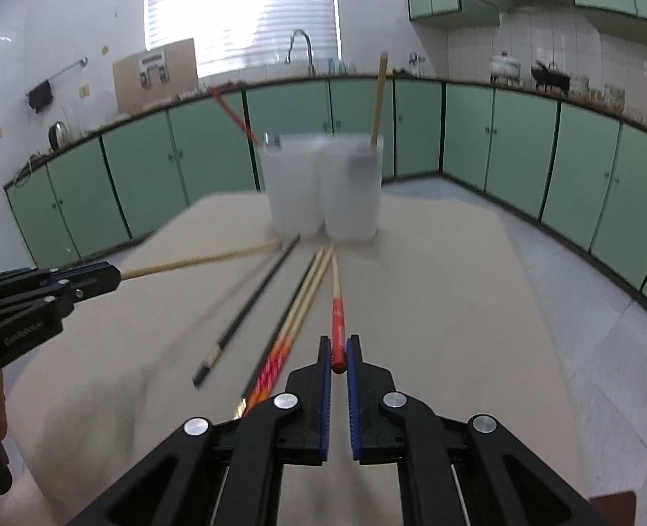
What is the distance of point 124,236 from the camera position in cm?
150.0

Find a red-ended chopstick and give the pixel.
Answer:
[336,320]

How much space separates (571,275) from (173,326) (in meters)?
1.48

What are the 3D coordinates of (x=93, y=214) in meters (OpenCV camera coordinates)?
(-1.413, -0.302, 1.351)

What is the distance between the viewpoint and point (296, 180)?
0.34 metres

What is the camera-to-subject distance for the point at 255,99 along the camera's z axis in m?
1.39

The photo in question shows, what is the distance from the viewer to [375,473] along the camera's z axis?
13.9 cm

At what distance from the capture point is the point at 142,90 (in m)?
1.27

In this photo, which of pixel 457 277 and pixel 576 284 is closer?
pixel 457 277

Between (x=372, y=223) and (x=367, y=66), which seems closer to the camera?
(x=372, y=223)

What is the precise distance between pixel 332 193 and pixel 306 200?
0.04 m

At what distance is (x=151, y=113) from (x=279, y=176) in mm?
1433

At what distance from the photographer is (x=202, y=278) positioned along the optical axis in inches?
12.91

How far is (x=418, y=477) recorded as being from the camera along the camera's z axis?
4.5cm

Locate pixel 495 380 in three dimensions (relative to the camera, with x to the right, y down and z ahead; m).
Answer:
(0.129, 0.089, 0.179)

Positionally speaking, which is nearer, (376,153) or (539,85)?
(376,153)

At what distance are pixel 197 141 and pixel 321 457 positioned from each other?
1676 millimetres

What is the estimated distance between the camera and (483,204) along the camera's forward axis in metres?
1.62
